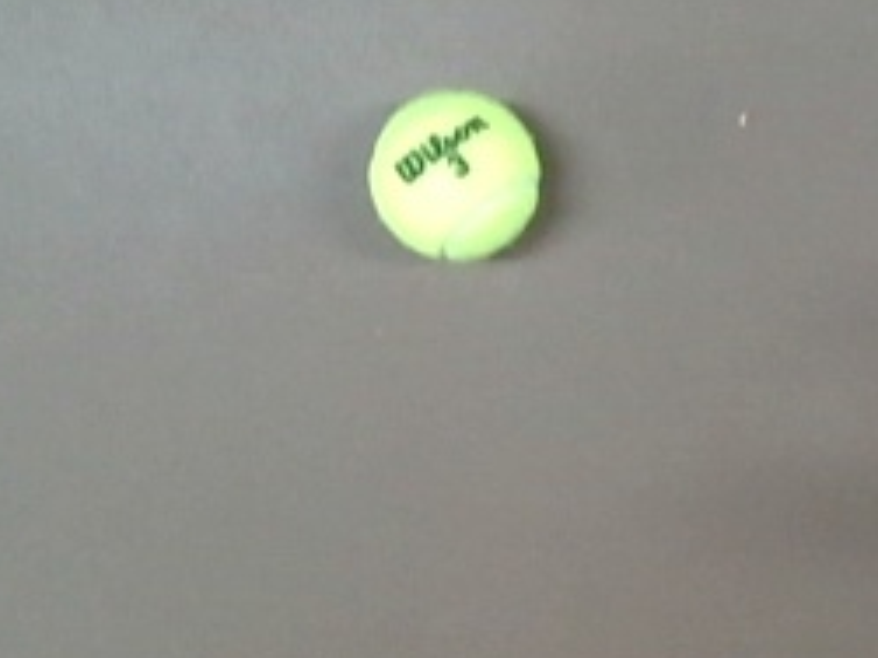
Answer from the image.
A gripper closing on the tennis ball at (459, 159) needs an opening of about 68 mm.
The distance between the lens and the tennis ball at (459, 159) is 526 mm.
